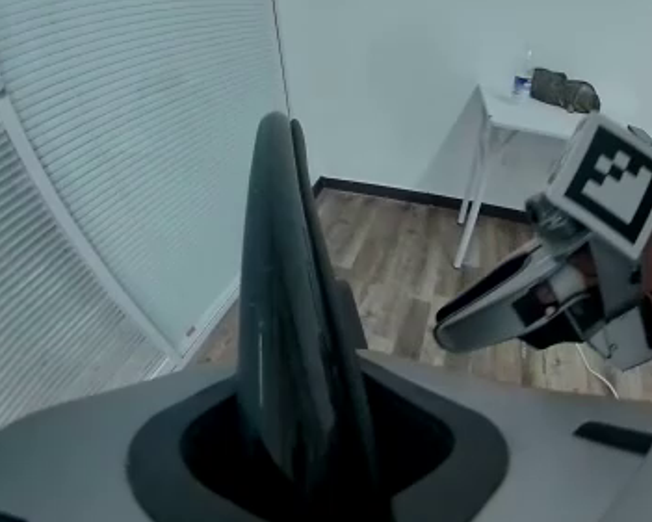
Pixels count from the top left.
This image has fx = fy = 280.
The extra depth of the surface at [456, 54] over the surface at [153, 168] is 31.6 cm.
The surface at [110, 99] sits 52.7 cm from the camera.
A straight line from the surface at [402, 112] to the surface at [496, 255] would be 92.2 cm long.
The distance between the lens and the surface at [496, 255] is 139.3 cm.
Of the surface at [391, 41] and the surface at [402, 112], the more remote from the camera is the surface at [402, 112].
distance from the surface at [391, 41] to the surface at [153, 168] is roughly 121.2 cm
